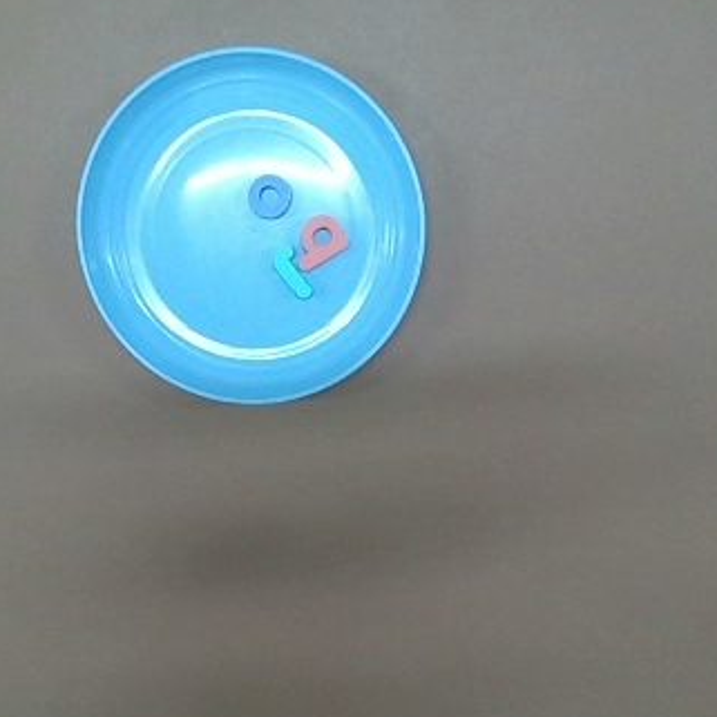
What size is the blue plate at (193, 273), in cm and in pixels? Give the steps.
Physical size ~ 20.0 cm
Edge pixels: (251, 48), (251, 405)
Size in pixels = 405 - 48 = 357 px
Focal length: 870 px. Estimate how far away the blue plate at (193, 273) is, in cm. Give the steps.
Distance from the camera = focal length * physical size / size in pixels = 870 * 20.0 / 357 = 48.7 cm
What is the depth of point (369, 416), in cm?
54.3
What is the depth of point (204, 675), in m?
0.586
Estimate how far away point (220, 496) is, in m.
0.556
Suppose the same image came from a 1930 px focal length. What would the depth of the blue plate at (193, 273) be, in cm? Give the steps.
Distance from the camera = focal length * physical size / size in pixels = 1930 * 20.0 / 357 = 108.1 cm
